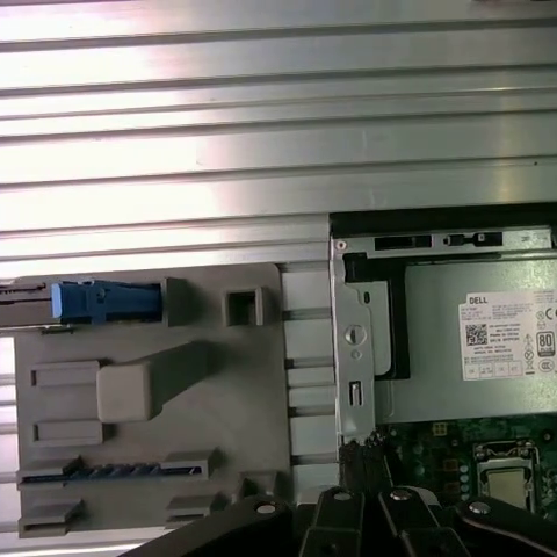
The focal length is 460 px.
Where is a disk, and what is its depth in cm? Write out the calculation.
Position in the image: (99, 302)
Edges: (106, 281), (106, 323)
Size in pixels = 323 − 281 = 42 px
Physical size ≈ 2.4 cm
Distance from the camera = focal length × physical size ÷ size in pixels = 460 × 2.4 ÷ 42 = 26.3 cm
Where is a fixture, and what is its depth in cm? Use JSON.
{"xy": [243, 383], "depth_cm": 37.1}
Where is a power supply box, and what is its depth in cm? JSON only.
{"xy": [511, 383], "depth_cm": 22.4}
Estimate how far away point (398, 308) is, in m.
0.212
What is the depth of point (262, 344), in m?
0.373
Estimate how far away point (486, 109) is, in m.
0.386
